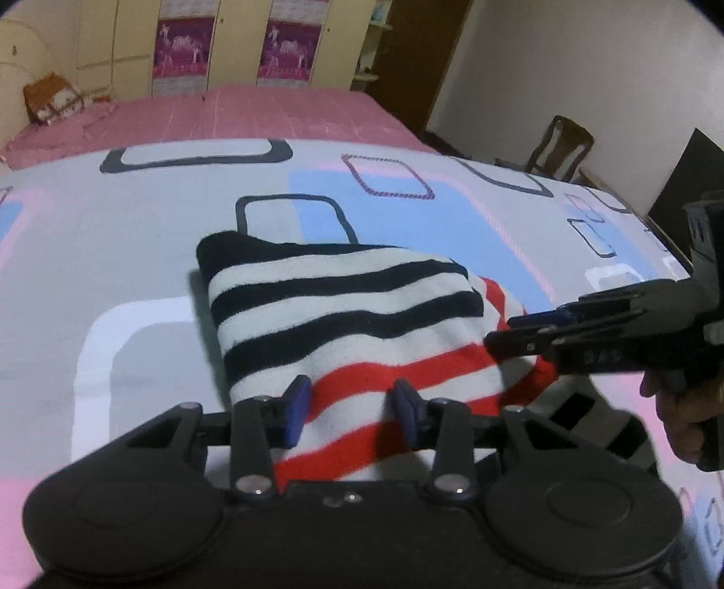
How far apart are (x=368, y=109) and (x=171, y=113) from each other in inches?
39.67

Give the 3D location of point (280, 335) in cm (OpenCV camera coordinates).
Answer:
(-3.8, 1.3, 16.7)

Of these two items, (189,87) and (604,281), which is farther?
(189,87)

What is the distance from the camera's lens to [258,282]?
188 millimetres

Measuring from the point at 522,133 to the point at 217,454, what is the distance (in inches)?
125.53

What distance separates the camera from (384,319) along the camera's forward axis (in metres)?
0.199

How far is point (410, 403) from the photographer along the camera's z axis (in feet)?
0.388

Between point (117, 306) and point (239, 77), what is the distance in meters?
2.460

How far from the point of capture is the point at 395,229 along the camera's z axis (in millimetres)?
346

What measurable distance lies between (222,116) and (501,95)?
2661 mm

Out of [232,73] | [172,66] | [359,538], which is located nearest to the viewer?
[359,538]

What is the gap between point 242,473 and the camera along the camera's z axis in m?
0.063

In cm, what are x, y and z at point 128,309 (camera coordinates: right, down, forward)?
(-15.8, 0.1, 19.6)

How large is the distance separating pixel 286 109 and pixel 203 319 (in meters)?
1.433

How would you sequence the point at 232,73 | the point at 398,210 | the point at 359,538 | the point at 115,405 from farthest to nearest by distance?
the point at 232,73 → the point at 398,210 → the point at 115,405 → the point at 359,538

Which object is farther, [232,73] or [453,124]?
[453,124]

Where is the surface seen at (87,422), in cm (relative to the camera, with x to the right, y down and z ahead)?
(-14.9, 6.3, 13.5)

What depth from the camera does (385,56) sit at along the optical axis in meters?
2.546

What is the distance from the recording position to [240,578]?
36mm

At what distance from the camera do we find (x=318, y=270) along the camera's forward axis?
0.710ft

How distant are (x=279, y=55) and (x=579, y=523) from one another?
8.814 feet

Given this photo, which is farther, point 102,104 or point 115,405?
point 102,104

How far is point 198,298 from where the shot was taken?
0.727ft
